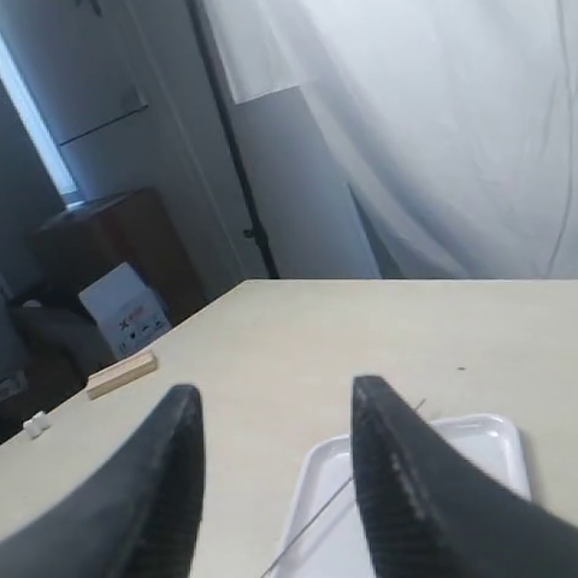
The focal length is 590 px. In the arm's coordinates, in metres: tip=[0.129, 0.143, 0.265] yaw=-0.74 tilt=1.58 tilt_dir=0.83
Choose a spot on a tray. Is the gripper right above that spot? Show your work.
Tray: at (332, 550)
Spot straight below the gripper: below the image
Error right in the image: about -0.054 m
Error up in the image: about 0.262 m
Image right, in the arm's axes = (cos(yaw), sin(yaw)) = (cos(-0.74), sin(-0.74)) = (0.738, -0.674)
Image up, in the arm's axes = (-sin(yaw), cos(yaw)) = (0.674, 0.738)
Move = error right * image right + error up * image up = -0.054 * (0.738, -0.674) + 0.262 * (0.674, 0.738) = (0.137, 0.230) m
Target = tip + move = (0.129, 0.143) + (0.137, 0.230) = (0.266, 0.373) m
Distance to move = sqrt(0.137^2 + 0.230^2) = 0.268 m
Lined up (within 0.02 m)? 0.268 >= 0.02, so no
